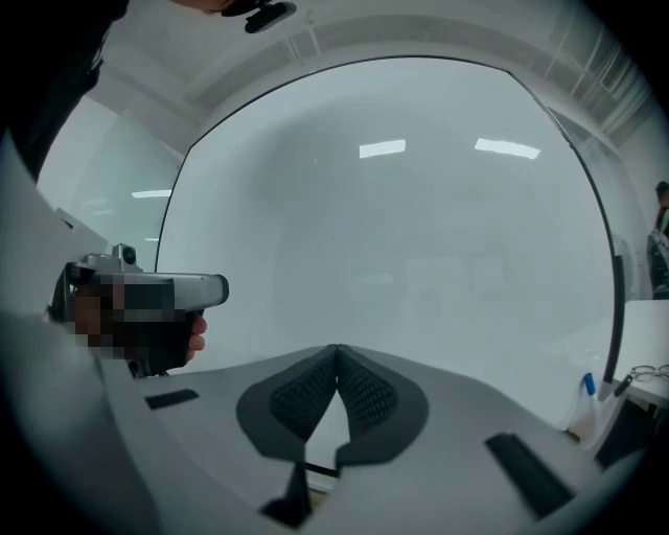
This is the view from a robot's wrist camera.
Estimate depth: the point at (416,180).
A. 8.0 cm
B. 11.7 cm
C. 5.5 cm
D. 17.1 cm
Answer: D. 17.1 cm
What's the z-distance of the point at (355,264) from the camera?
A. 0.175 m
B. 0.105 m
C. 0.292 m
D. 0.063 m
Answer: A. 0.175 m
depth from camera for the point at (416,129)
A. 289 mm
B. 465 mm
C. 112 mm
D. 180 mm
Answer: D. 180 mm
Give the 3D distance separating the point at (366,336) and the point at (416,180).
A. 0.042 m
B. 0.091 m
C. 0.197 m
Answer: C. 0.197 m
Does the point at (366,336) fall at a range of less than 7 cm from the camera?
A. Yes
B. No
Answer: B. No
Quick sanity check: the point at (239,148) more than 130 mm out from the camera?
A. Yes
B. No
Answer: A. Yes
